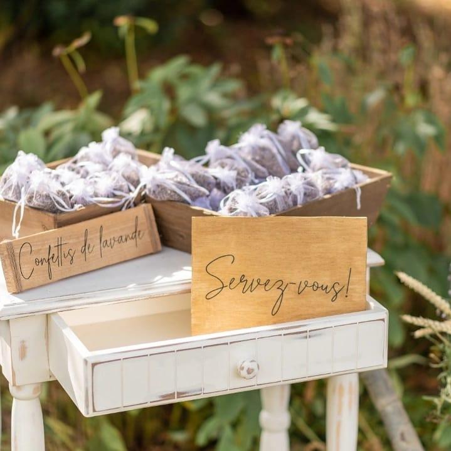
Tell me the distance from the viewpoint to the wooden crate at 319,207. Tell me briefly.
It's 1.66 meters away.
